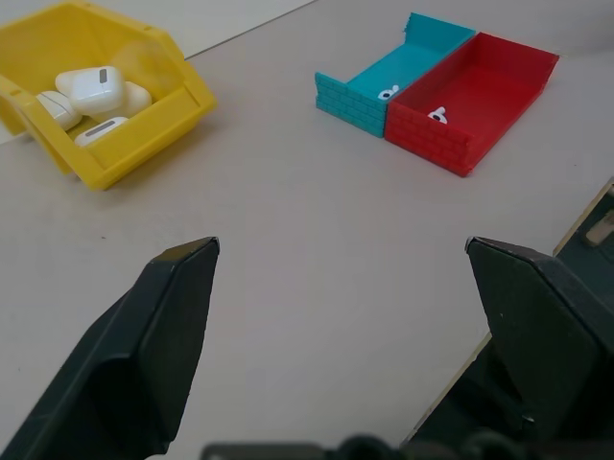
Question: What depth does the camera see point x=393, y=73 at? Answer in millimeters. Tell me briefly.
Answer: Looking through the camera, point x=393, y=73 is about 353mm away.

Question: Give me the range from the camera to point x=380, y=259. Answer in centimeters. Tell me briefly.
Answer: In this image, the depth of point x=380, y=259 is roughly 22.8cm.

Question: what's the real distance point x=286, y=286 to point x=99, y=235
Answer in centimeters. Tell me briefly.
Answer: A straight line from point x=286, y=286 to point x=99, y=235 would be 13.6cm long.

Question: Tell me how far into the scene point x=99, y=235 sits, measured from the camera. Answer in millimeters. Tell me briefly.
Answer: The camera is separated from point x=99, y=235 by 253mm.

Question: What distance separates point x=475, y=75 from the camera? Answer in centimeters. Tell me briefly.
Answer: The z-distance from the camera to point x=475, y=75 is 34.9cm.

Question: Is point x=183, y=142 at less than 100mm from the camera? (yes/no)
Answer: No

